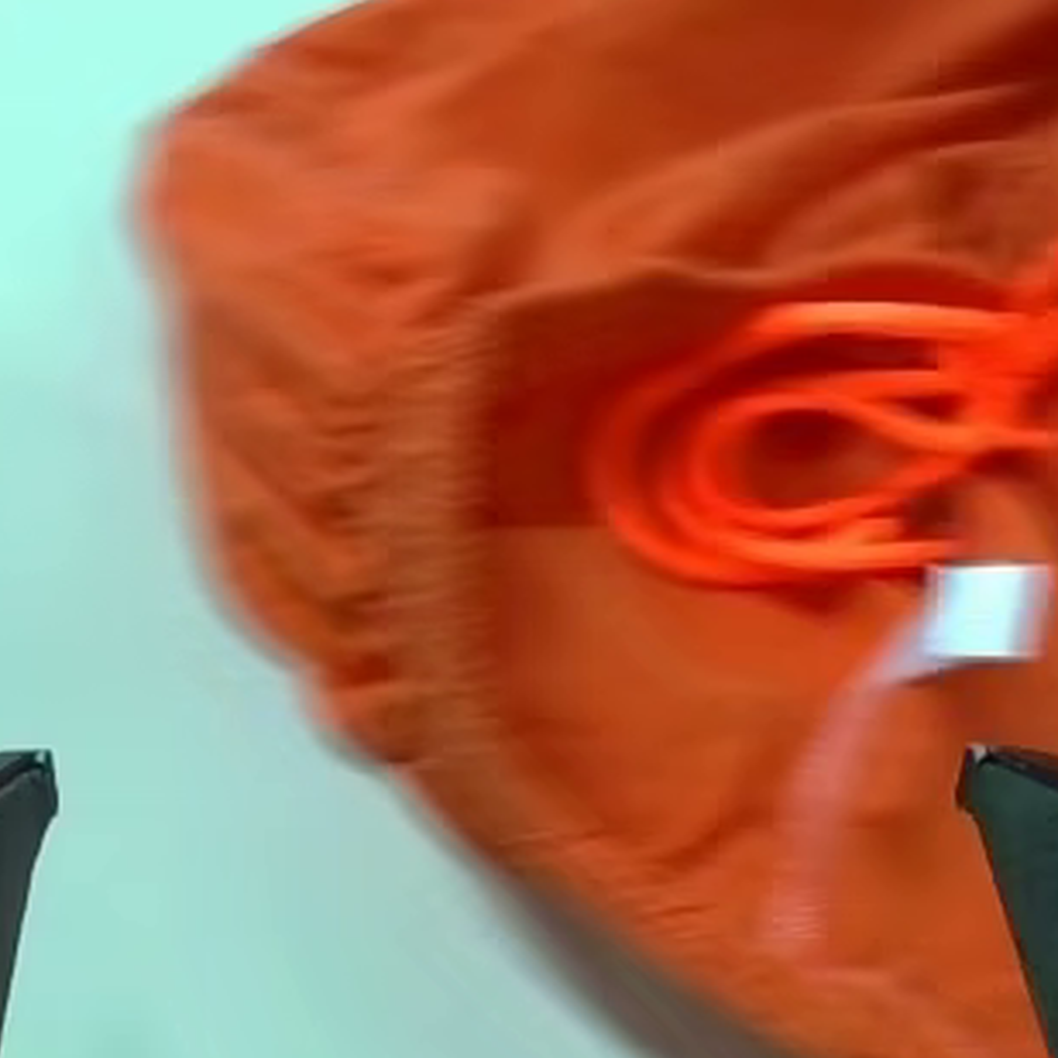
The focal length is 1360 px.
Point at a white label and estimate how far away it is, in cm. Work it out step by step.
Pixel: (977, 613)
Edge pixels: (915, 620), (1045, 620)
Size in pixels = 1045 - 915 = 130 px
Physical size ≈ 1.9 cm
Distance = focal length * physical size / size in pixels = 1360 * 1.9 / 130 = 19.9 cm
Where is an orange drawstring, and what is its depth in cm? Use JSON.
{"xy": [908, 410], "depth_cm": 19.6}
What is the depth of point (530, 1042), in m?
0.160
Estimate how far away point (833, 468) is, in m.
0.195
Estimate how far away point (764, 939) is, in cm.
14.9
